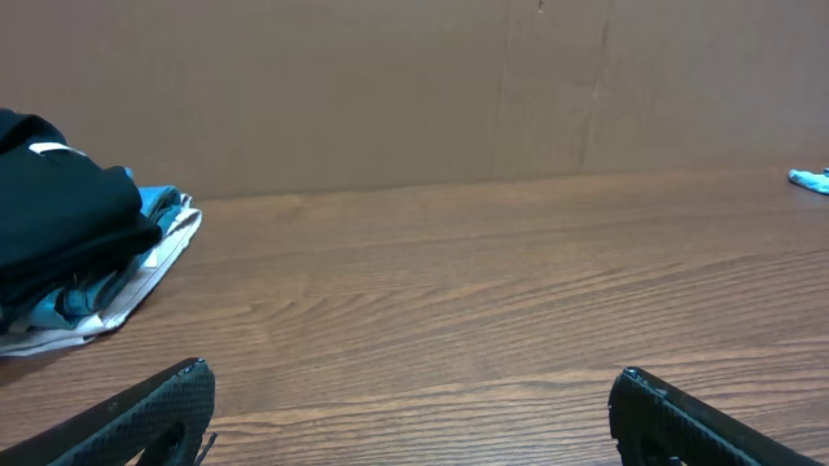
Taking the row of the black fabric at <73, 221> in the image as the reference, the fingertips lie below it.
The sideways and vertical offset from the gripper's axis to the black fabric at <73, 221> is 10 inches to the left and 2 inches down.
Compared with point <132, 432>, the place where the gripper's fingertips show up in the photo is higher.
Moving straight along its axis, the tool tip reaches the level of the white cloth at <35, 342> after 7 inches.
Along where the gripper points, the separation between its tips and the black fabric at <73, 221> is 8 inches.
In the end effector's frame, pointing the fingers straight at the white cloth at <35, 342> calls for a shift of 12 inches to the left and 6 inches down.
